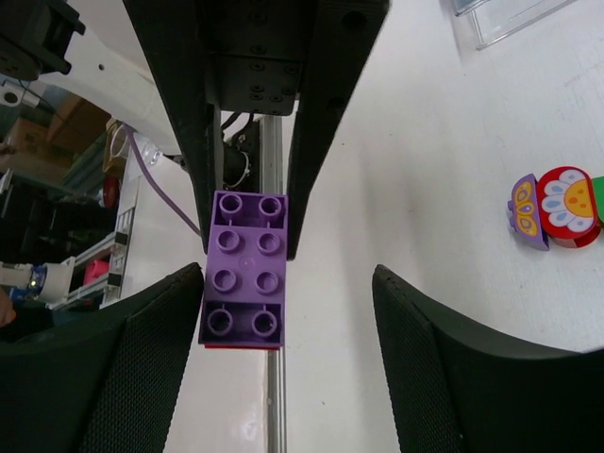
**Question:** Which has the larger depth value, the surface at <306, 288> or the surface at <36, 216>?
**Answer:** surface at <36, 216>

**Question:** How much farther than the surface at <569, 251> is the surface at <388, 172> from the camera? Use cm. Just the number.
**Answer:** 15.1

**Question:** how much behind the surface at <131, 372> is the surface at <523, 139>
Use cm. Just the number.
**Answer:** 27.8

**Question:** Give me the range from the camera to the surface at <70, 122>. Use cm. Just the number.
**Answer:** 355.0

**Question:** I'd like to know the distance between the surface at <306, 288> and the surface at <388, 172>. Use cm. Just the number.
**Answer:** 18.7

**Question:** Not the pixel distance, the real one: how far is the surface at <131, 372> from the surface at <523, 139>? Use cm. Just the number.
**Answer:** 40.3

